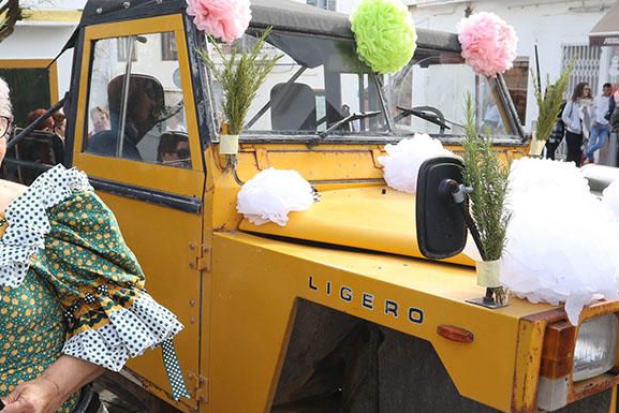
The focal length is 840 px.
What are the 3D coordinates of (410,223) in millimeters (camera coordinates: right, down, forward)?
(338, 59, 2833)

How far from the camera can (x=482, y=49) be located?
13.1ft

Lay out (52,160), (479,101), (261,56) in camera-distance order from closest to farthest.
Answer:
1. (261,56)
2. (479,101)
3. (52,160)

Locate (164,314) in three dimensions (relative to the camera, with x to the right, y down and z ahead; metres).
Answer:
(-0.35, 0.26, 2.01)

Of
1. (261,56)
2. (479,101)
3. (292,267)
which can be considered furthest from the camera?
(479,101)

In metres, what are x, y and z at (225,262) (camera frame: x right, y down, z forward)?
(-0.30, 0.20, 3.01)

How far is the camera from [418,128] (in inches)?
149

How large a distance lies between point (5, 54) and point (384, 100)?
13.3 m

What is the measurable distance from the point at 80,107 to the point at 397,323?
224cm

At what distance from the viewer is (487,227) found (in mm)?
2015

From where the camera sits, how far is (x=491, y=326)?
2.04 meters

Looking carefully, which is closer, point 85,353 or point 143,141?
point 85,353

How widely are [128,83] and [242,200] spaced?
40.2 inches

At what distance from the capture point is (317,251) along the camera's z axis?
109 inches

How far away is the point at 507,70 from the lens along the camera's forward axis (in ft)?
13.5

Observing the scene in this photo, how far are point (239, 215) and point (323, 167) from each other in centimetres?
48

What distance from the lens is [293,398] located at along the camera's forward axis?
3235mm

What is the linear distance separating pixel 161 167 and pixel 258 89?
1.84ft

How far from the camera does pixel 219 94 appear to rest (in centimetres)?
325

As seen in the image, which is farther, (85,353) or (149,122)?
(149,122)

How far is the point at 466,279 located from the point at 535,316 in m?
0.40

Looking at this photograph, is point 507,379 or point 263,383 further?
point 263,383

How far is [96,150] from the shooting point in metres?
3.92
